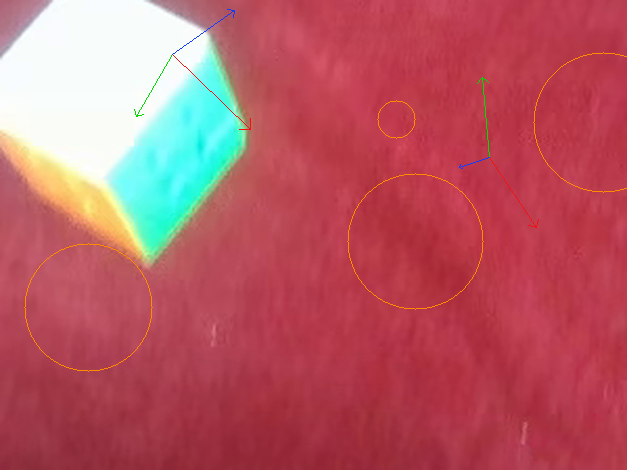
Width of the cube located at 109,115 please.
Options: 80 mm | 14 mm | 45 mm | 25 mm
80 mm
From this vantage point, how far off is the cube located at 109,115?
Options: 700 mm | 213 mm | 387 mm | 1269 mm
387 mm
